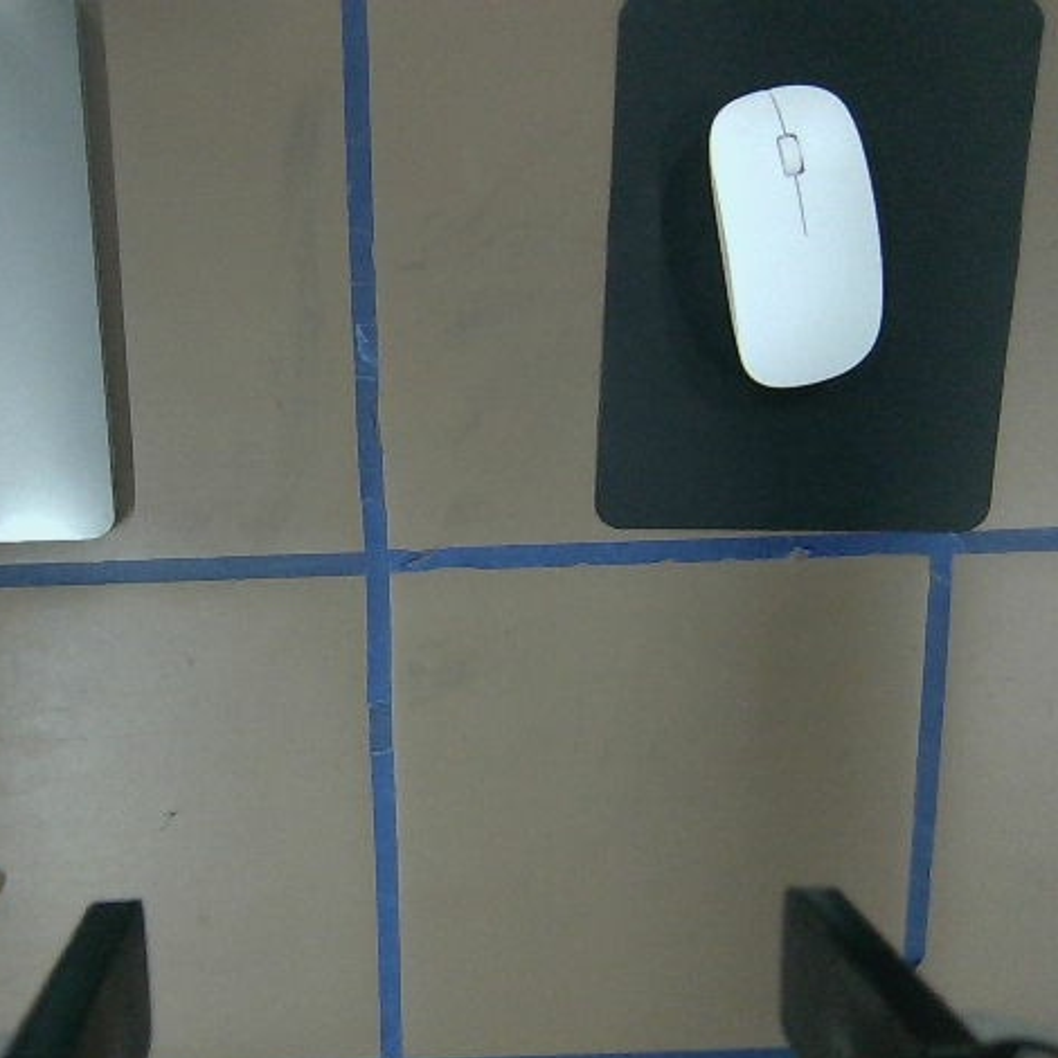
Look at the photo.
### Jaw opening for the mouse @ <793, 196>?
I'd say 0.059 m.

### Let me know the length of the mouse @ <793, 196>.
Somewhere around 0.112 m.

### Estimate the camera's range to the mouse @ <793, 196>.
Roughly 0.391 m.

